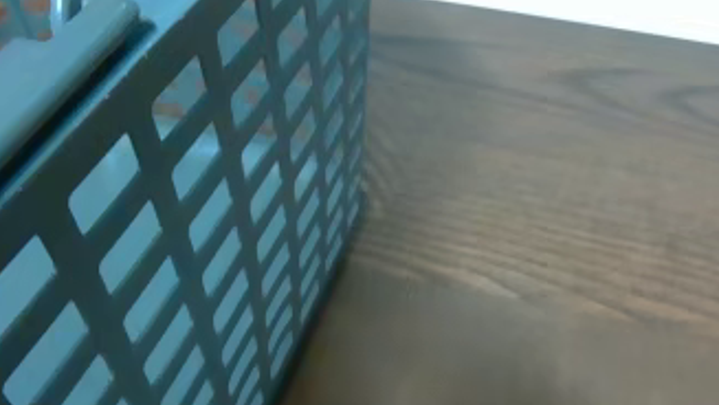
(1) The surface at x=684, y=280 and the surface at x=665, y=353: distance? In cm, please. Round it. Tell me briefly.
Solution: Approximately 6 centimetres.
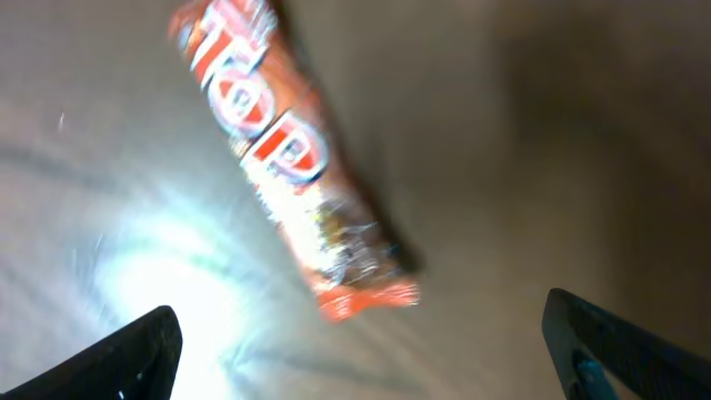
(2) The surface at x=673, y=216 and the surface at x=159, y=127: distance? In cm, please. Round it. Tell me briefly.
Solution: Approximately 29 centimetres.
